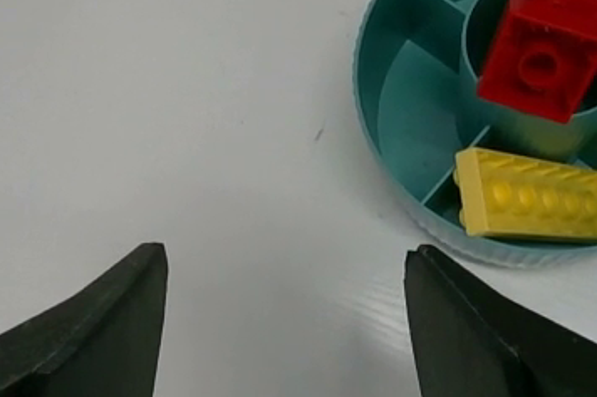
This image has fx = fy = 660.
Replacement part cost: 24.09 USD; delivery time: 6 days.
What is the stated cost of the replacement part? The stated cost of the replacement part is 24.09 USD.
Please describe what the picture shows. The picture shows a pale surface with a round teal divided container at the upper right holding a red block and a yellow studded brick, with dark gripper fingers at the lower edge.
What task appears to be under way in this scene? Sorting or handling toy bricks
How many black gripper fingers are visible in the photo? Two black gripper fingers are visible.
In this image, how far are the gripper's fingertips from the spot at pixel [534, 198]? I need it in cm. Reply in plain English. The spot at pixel [534, 198] is located 14.1 cm from the end effector's fingertips.
